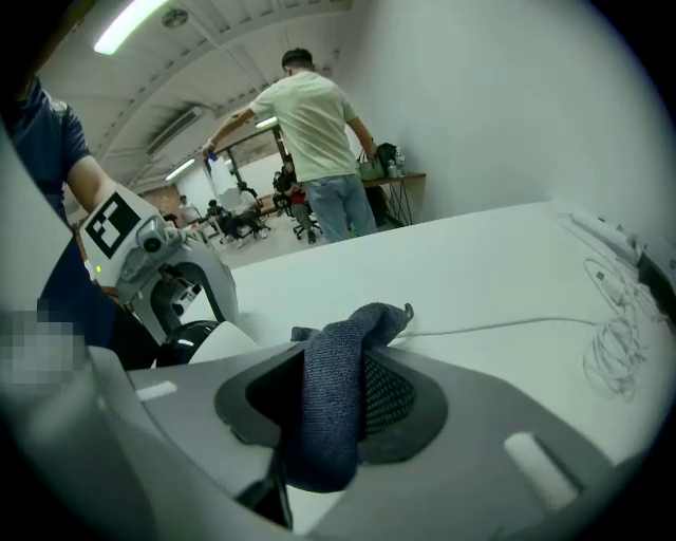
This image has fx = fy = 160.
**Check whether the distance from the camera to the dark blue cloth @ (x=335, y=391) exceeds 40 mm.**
Yep

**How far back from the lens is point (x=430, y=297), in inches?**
6.7

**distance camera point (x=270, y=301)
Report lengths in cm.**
23.4

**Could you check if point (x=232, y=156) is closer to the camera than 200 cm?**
Nope

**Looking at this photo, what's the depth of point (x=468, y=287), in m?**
0.162

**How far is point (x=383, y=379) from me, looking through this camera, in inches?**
2.8

